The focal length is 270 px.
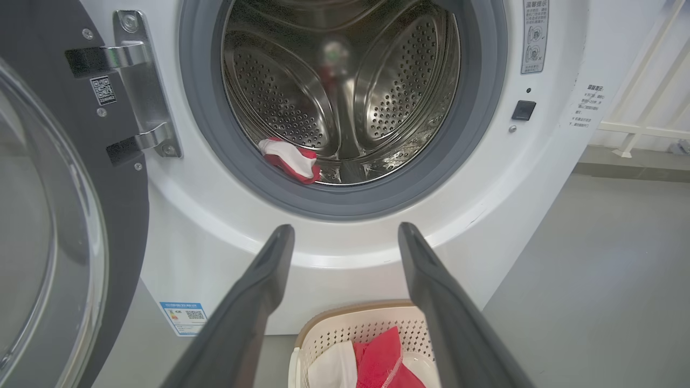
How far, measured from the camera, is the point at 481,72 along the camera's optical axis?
0.869ft

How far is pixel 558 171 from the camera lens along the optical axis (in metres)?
0.32

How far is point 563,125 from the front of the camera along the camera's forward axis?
0.931ft

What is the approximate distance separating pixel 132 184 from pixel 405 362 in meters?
0.50

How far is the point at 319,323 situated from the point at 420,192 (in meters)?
0.25

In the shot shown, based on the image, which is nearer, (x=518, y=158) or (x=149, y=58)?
(x=149, y=58)

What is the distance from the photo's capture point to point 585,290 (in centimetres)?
62.8

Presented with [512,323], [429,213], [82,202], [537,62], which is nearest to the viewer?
[82,202]

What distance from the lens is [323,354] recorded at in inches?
17.19

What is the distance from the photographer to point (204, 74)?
0.25m

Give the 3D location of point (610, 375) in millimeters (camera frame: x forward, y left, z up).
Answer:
(461, -510, -358)

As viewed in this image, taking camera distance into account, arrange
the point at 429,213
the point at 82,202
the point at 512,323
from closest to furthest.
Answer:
the point at 82,202 < the point at 429,213 < the point at 512,323

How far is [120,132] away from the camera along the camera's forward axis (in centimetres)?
21.5

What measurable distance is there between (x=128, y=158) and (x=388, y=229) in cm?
30.7

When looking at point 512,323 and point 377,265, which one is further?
point 512,323

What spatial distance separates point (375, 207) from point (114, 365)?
537mm

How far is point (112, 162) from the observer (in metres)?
0.21

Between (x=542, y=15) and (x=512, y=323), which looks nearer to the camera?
(x=542, y=15)

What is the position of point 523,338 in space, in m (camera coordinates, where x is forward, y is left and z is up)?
(0.522, -0.368, -0.309)

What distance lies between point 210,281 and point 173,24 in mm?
330

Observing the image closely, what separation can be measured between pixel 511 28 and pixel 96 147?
1.218 feet

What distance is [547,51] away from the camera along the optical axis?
0.25 meters

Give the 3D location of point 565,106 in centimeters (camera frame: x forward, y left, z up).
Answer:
(27.4, -24.0, 8.8)
